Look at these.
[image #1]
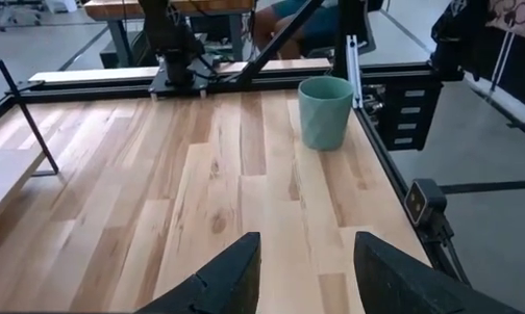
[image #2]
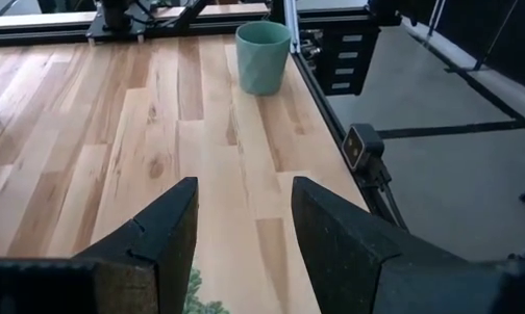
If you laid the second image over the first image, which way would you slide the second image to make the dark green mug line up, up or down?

down

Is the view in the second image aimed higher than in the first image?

no

